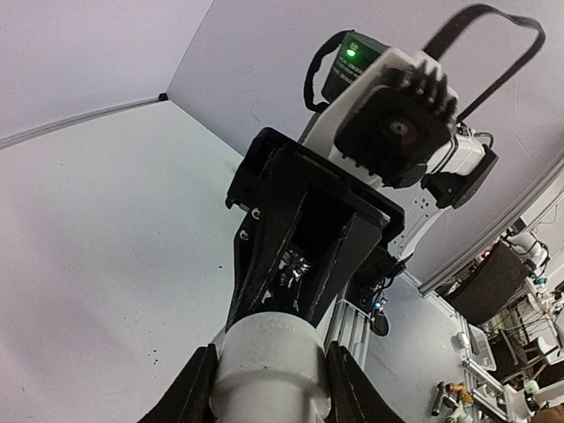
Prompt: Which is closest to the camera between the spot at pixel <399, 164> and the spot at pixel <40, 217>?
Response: The spot at pixel <399, 164>

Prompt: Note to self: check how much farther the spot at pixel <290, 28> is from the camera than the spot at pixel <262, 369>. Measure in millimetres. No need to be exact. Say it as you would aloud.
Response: Six hundred twenty-eight millimetres

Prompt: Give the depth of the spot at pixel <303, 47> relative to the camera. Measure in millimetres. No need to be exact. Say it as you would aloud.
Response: Seven hundred eleven millimetres

